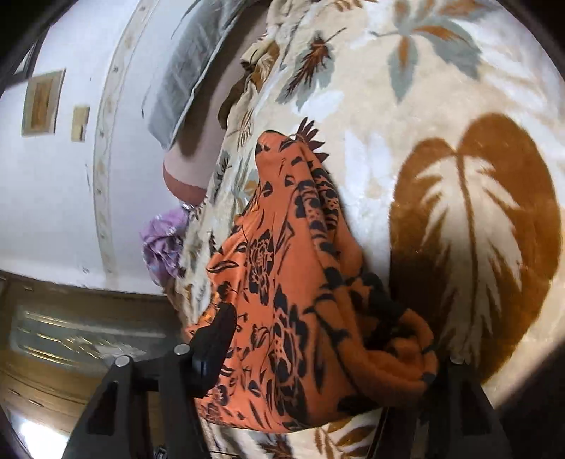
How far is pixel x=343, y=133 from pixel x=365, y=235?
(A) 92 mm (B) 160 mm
A
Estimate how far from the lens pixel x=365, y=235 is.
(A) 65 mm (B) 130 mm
B
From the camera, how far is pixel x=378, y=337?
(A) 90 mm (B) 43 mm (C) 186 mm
A
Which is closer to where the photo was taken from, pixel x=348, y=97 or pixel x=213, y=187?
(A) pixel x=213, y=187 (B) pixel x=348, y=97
B
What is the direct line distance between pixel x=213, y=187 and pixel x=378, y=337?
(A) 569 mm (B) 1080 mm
A
